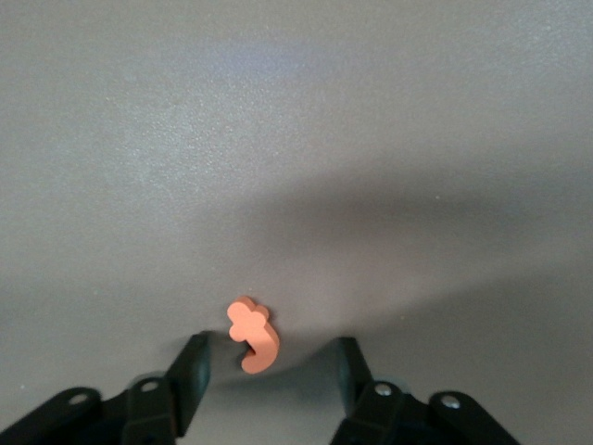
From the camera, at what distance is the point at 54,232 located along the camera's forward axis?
154mm

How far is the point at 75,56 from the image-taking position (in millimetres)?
143

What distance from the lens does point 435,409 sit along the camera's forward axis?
10.2cm

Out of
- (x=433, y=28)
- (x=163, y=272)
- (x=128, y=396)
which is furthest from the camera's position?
(x=163, y=272)

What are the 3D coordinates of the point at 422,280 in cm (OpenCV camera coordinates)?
(5.0, 2.3, 14.5)

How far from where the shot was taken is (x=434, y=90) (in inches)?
5.32

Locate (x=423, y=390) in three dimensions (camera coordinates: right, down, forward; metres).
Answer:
(0.053, 0.071, 0.152)

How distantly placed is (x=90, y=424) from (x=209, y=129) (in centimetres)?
10.6

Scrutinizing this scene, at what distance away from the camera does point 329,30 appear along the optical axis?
0.135 meters

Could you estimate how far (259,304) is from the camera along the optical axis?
151 mm

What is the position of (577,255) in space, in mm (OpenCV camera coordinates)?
(110, 12, 140)

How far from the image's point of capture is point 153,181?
148 millimetres

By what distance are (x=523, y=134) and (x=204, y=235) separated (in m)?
0.131

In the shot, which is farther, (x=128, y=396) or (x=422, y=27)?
(x=422, y=27)

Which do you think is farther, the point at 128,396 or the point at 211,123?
the point at 211,123

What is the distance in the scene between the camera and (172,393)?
0.117 m

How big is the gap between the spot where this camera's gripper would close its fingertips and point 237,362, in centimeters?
1.8

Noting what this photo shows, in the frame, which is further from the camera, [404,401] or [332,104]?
[332,104]

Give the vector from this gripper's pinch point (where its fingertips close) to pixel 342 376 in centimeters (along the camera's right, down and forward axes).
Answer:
(2.8, 0.1, -2.2)

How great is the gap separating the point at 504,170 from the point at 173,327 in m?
0.150

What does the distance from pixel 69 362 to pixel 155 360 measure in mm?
41

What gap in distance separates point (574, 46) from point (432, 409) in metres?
0.136

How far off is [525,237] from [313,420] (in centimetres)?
11.7

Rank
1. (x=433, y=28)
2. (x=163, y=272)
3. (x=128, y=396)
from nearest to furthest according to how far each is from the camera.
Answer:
(x=128, y=396) → (x=433, y=28) → (x=163, y=272)

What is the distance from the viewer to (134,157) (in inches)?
5.78

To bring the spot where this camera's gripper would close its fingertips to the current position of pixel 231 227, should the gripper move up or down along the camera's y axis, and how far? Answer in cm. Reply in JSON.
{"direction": "up", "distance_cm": 5.8}

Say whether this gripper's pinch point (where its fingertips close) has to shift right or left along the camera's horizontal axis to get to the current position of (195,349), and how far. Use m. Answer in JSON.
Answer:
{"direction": "left", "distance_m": 0.030}
